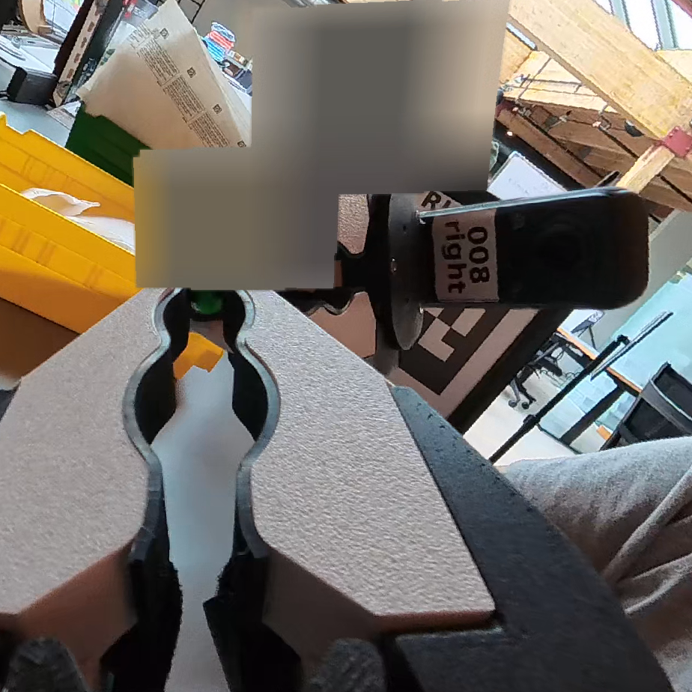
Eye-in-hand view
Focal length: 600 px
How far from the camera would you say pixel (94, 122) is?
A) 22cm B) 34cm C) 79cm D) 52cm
C
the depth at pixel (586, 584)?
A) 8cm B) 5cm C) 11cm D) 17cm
A
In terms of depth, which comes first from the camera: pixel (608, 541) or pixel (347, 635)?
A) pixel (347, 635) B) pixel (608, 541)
A
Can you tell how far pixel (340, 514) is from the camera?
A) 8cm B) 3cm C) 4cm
A
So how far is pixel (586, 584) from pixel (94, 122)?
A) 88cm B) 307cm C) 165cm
A
